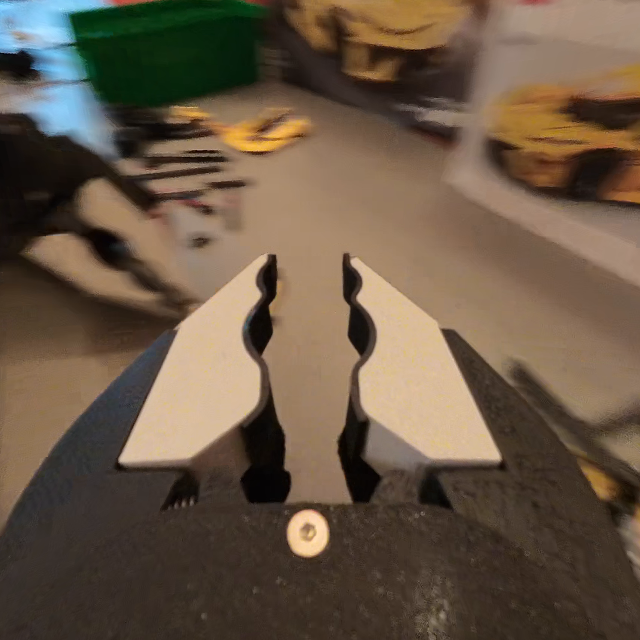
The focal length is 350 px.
larger camera distance the green bin @ (170,48) or point (369,286): the green bin @ (170,48)
point (79,243) or point (466,160) farther away: point (466,160)
camera depth of point (485,257): 293 millimeters
closer to viewer point (290,45) vs point (104,158): point (104,158)
point (116,285) camera depth: 223 millimeters
